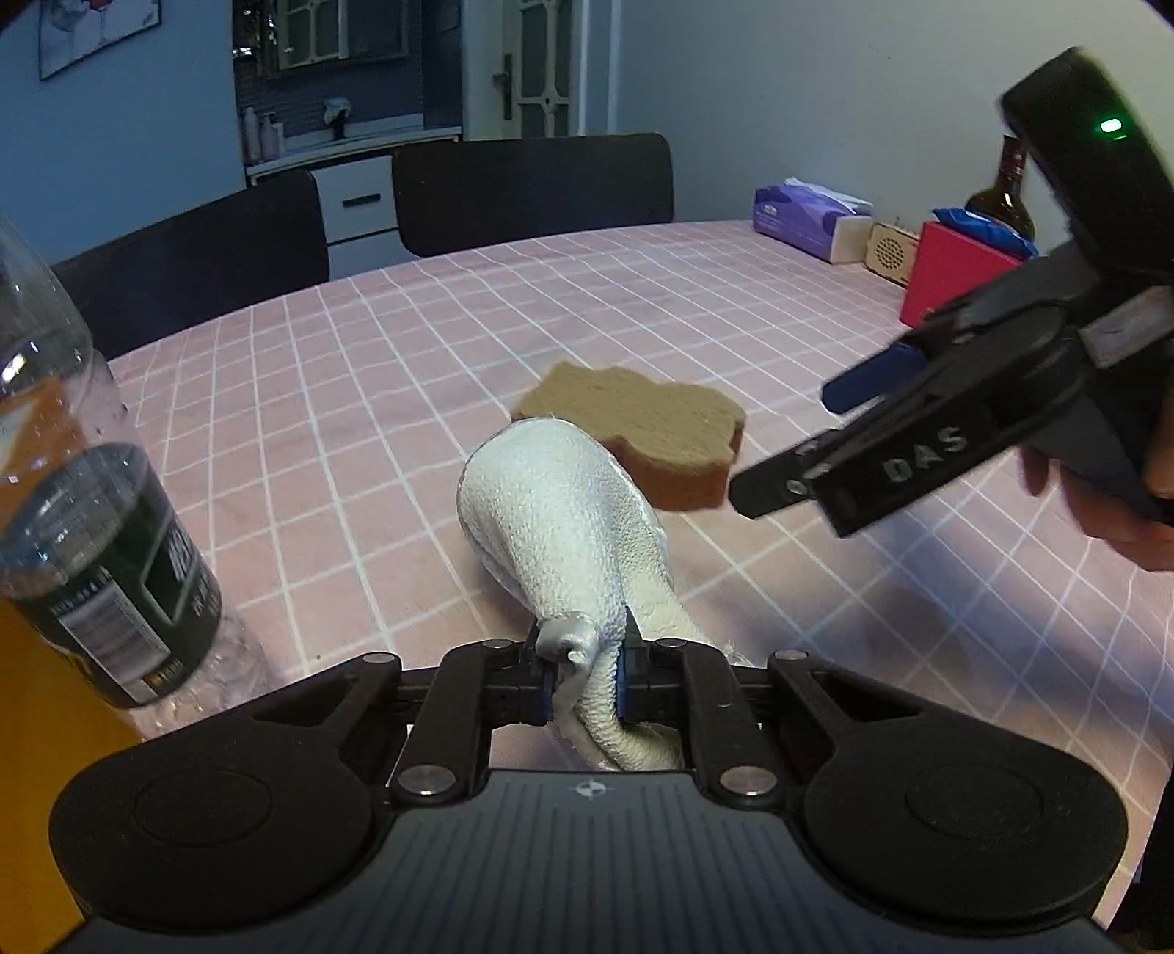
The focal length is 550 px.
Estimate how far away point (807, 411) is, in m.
0.356
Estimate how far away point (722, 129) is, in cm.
80.3
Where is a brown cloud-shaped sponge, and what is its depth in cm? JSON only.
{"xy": [674, 435], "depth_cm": 27.5}
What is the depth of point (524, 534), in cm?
13.2
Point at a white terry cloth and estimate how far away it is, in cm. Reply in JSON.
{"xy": [548, 508], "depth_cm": 13.5}
